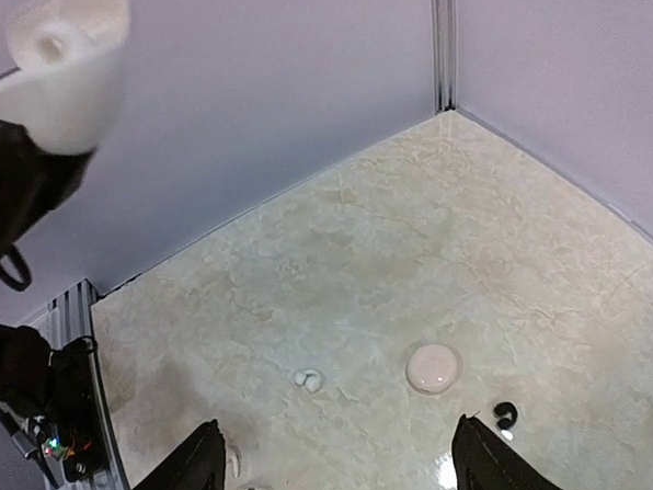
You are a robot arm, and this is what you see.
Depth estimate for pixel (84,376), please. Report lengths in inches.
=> approximately 15.8 inches
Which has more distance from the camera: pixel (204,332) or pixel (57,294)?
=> pixel (57,294)
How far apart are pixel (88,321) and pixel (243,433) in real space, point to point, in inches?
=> approximately 11.9 inches
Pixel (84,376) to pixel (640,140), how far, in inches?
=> approximately 31.0 inches
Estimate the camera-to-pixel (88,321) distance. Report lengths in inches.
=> approximately 18.3 inches
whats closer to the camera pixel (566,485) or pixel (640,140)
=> pixel (566,485)
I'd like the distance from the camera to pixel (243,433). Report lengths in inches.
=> approximately 13.4 inches
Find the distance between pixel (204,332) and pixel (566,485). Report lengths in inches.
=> approximately 16.8 inches
